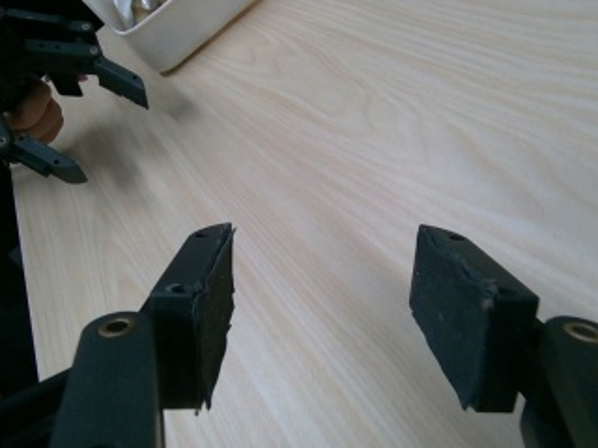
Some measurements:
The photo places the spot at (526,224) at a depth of 16.1 cm.
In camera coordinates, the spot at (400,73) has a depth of 23.9 cm.
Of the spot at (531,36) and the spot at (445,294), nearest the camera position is the spot at (445,294).
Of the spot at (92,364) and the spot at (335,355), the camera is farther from the spot at (335,355).
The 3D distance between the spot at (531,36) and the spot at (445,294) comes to 19.1 cm.
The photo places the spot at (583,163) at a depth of 16.4 cm.
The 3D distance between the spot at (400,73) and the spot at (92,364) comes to 22.9 cm.
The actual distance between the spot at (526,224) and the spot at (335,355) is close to 9.1 cm.
